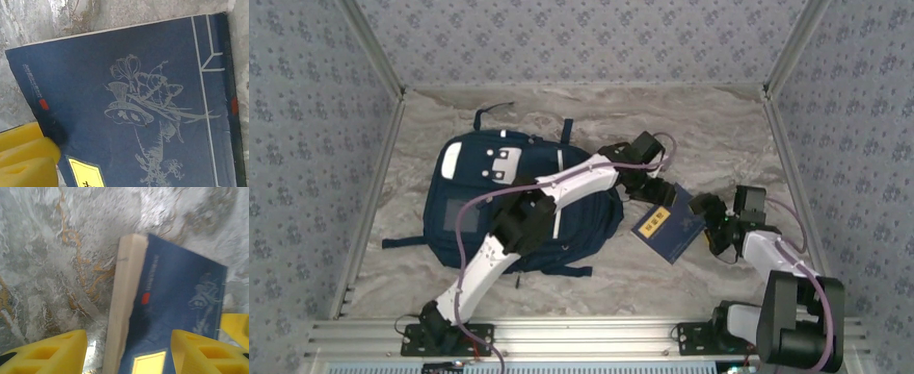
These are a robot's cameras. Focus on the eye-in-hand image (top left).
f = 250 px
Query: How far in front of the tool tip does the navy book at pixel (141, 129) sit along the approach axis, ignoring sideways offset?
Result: 2.1 centimeters.
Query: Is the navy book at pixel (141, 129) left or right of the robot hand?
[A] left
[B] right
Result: A
